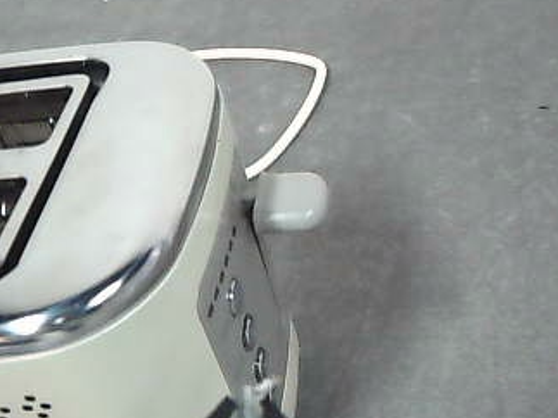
**Question:** depth of the point at (x=185, y=64)
Tell me briefly.
**Answer:** 296 mm, roughly.

**Question:** Is it the point at (x=173, y=178) or the point at (x=47, y=19) that's closer to the camera? Tell me briefly.
**Answer:** The closer one is the point at (x=173, y=178).

**Question:** Depth of the point at (x=448, y=126) from the viewer? Tell me briefly.
**Answer:** The camera is 525 mm from the point at (x=448, y=126).

**Question:** How distant is the point at (x=185, y=64) from the point at (x=173, y=178)? Tell me briefly.
**Answer:** They're about 64 mm apart.

**Question:** Camera distance of the point at (x=432, y=189)? Tell me briefly.
**Answer:** 485 mm, roughly.

